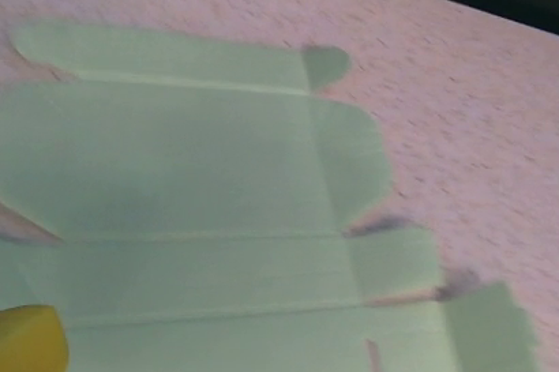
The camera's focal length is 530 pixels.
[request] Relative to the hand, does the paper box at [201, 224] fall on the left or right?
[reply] Measured against the claw, the paper box at [201, 224] lies left.
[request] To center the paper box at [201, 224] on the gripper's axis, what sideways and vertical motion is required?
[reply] In the tool frame, pointing the fingers straight at the paper box at [201, 224] calls for a shift of 2.5 inches to the left and 3.5 inches down.
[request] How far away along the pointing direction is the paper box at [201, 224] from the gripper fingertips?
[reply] Projected onto the approach axis, the distance from the fingertips to the paper box at [201, 224] comes to 6.0 inches.
